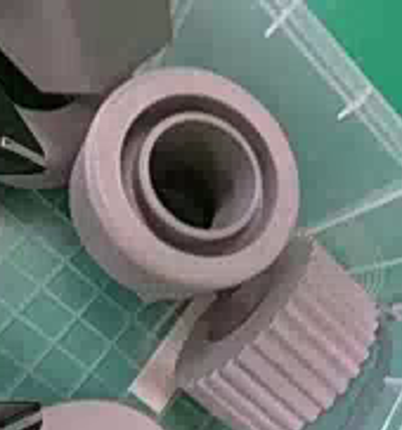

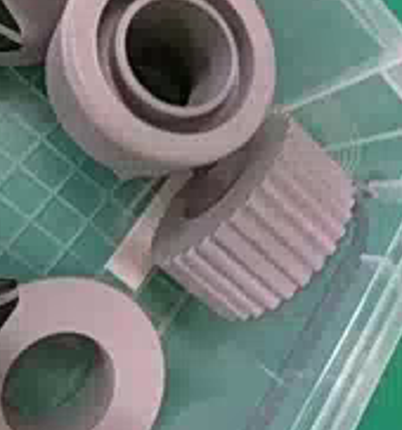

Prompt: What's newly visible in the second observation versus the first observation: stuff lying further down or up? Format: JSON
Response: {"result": "down"}

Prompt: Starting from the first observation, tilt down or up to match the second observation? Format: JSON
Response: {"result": "down"}

